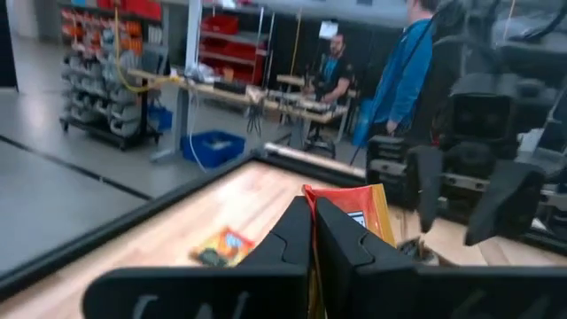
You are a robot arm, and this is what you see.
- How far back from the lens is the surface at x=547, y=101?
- 21.7 centimeters
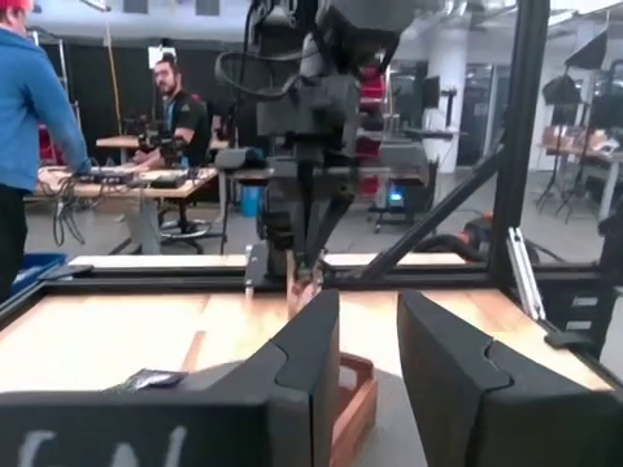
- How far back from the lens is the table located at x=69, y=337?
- 53.4 centimeters
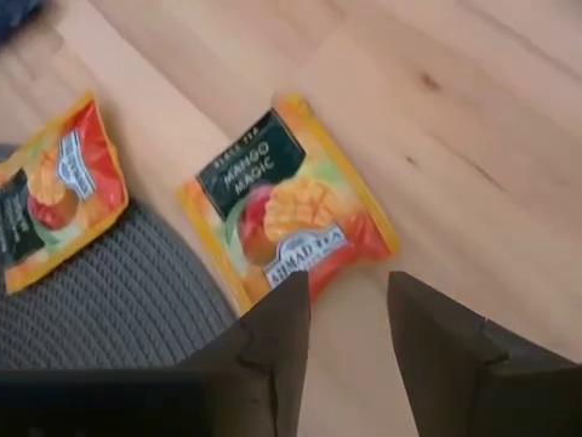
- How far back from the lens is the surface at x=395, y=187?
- 13.8 centimeters
